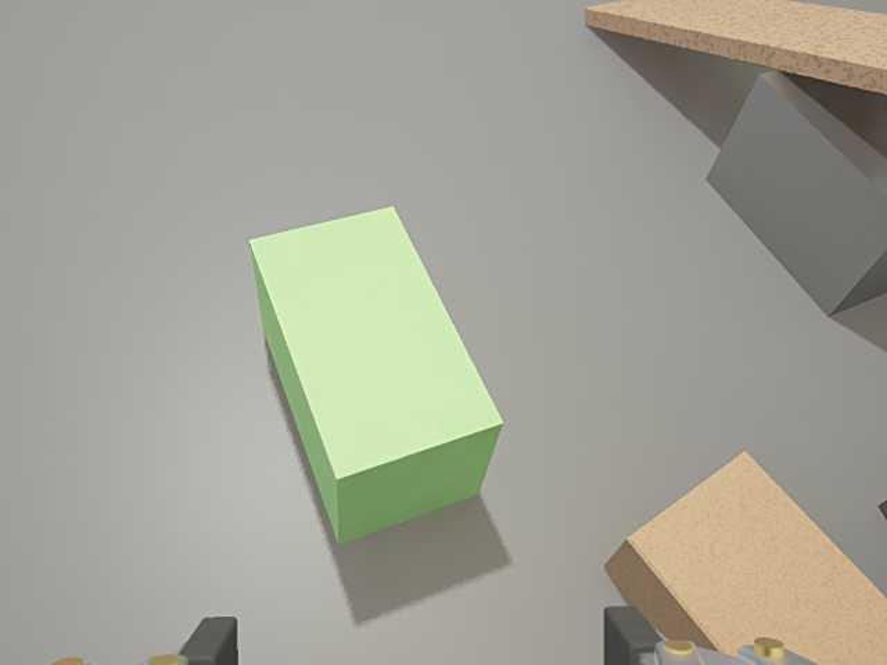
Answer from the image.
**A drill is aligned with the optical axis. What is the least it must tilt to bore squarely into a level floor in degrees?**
35 deg

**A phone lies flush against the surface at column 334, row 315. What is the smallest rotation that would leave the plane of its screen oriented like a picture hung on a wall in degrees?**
90 deg

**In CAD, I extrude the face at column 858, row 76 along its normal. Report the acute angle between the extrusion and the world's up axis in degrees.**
90 deg

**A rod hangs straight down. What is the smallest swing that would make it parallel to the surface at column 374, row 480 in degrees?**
0 deg

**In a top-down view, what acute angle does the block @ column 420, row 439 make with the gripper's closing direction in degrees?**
69 deg

